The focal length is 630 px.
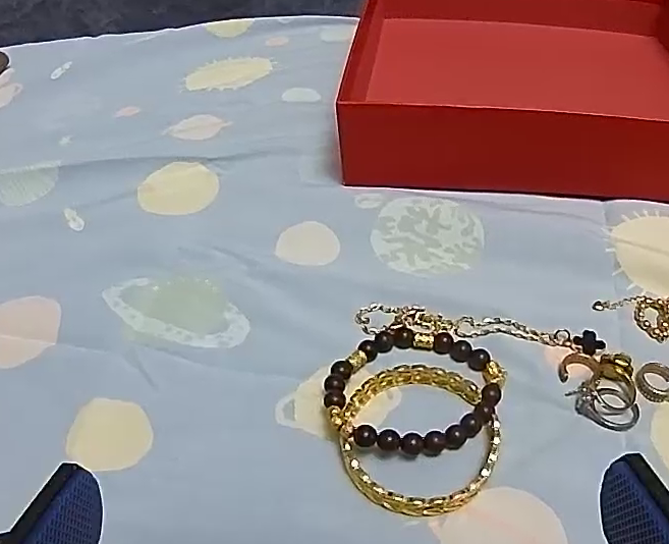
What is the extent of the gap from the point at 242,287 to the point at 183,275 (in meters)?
0.030

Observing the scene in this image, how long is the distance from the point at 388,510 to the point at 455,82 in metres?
0.301

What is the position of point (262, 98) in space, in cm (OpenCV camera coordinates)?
(-4.8, -11.4, 40.2)

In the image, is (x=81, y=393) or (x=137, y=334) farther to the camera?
(x=137, y=334)

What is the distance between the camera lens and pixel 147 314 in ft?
0.880

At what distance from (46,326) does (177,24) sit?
78.1 centimetres

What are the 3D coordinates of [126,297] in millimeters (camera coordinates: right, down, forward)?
(-94, 11, 276)

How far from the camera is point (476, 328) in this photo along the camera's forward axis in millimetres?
253

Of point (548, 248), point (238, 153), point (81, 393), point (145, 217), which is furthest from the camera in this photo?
point (238, 153)

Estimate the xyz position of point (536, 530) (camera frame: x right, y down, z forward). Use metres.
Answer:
(0.066, 0.084, 0.187)

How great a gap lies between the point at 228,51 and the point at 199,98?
0.073 meters

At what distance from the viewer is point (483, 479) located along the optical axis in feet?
0.661

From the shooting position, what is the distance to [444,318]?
257 millimetres

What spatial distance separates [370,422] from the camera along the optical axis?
0.734 feet

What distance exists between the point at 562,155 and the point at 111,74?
13.25 inches

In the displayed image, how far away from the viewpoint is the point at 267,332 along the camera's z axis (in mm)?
258

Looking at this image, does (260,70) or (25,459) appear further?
(260,70)

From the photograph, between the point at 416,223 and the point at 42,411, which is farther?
the point at 416,223

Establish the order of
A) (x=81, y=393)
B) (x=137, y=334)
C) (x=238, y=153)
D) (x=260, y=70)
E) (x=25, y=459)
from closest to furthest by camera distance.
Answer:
1. (x=25, y=459)
2. (x=81, y=393)
3. (x=137, y=334)
4. (x=238, y=153)
5. (x=260, y=70)

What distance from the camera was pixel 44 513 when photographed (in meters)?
0.089

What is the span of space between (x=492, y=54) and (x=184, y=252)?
27.6cm

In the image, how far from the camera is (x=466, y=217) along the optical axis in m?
0.295

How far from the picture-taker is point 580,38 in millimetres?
454
